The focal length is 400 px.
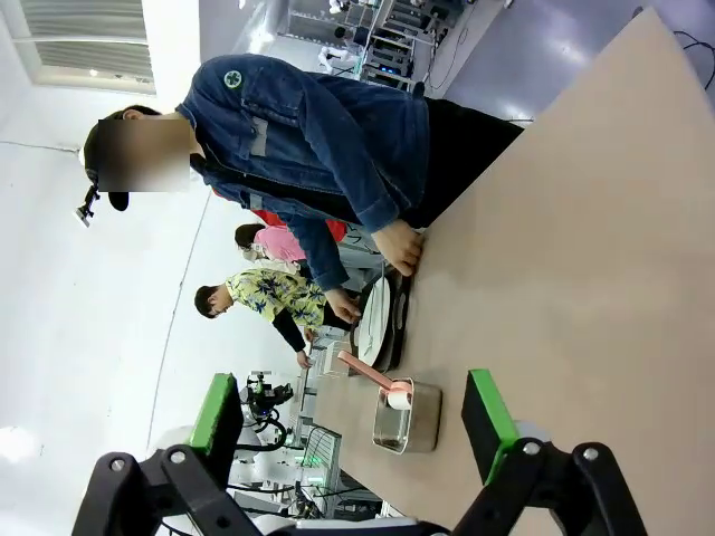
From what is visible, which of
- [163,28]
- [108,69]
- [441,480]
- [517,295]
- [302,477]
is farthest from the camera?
[108,69]

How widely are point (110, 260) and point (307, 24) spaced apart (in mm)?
3679

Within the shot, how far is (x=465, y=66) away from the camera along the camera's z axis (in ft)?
10.371

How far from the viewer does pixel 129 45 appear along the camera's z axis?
2995mm

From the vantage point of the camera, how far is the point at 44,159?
396.9 centimetres

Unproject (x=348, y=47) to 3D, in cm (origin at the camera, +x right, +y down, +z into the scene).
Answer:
(-12.4, -266.1, 422.6)

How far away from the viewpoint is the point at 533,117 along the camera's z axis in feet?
6.393

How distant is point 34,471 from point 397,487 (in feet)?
16.633

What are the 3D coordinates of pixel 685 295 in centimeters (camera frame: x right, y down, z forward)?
(26.1, 1.6, 24.8)

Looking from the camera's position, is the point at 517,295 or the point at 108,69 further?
the point at 108,69

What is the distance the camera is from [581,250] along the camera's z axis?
391mm

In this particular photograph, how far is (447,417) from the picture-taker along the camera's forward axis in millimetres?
598

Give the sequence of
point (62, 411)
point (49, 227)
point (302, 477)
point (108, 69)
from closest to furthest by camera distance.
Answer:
point (302, 477)
point (108, 69)
point (62, 411)
point (49, 227)

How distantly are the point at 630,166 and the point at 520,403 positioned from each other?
0.956 feet

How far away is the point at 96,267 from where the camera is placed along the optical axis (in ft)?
13.293

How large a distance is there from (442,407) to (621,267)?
0.384m

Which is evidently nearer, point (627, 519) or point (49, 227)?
point (627, 519)

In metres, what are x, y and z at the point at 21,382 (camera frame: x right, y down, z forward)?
(-3.954, 1.264, 3.441)

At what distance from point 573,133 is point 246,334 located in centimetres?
445.5

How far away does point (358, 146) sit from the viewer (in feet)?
2.629

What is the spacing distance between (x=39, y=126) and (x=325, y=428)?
4926 mm

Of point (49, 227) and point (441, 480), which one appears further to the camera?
point (49, 227)

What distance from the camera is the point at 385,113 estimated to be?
2.939ft
